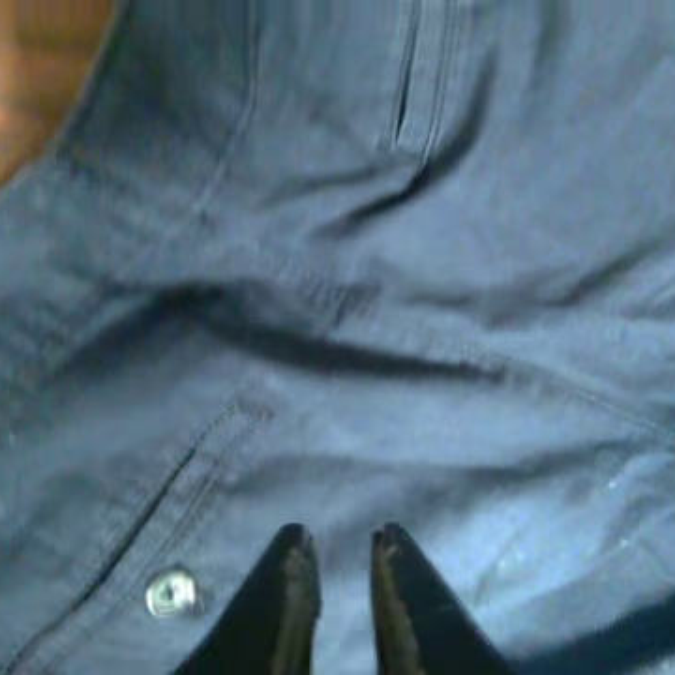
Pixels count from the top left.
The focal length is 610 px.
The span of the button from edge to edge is 19 mm.
